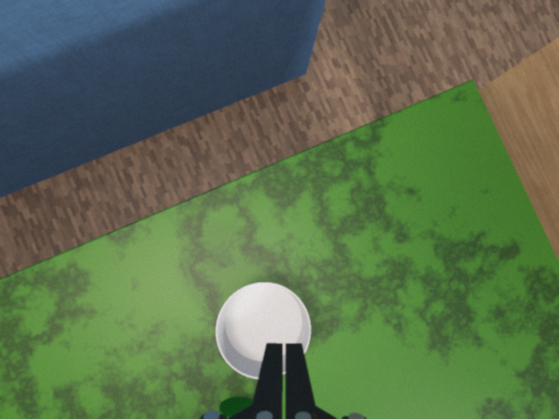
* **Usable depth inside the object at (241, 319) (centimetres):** 3.3
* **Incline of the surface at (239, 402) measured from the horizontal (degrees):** 90
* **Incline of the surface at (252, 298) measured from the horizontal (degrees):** 0
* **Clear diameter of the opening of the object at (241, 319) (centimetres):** 9.7
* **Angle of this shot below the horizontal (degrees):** 85
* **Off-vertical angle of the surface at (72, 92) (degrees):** 0
